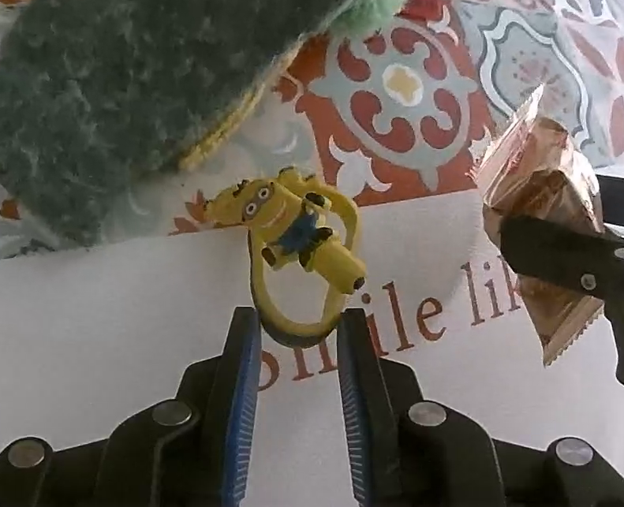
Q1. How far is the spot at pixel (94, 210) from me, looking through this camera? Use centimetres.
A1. approx. 12.9cm

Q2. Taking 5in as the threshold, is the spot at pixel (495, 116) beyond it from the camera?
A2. yep

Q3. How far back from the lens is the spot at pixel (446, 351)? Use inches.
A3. approx. 7.2in

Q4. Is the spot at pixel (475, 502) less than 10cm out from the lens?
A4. yep

